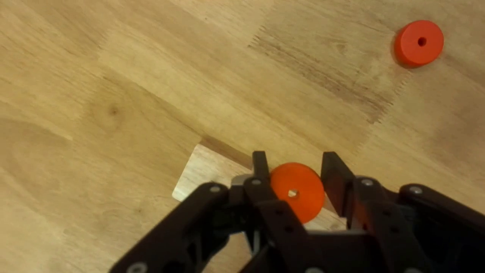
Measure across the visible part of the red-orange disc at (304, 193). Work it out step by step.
True span ~ 3.8 cm
Edges: (279, 165), (320, 210)
Apparent span = sqrt((320 - 279)**2 + (210 - 165)**2) = 61 px
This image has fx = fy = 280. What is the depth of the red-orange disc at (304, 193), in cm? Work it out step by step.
Depth = focal length * true span / apparent span = 280 * 3.8 / 61 = 17.4 cm
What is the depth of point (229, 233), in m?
0.120
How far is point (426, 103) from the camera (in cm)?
24.6
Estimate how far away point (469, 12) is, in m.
0.237
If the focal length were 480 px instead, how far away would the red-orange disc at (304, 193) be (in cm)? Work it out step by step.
Depth = focal length * true span / apparent span = 480 * 3.8 / 61 = 29.9 cm
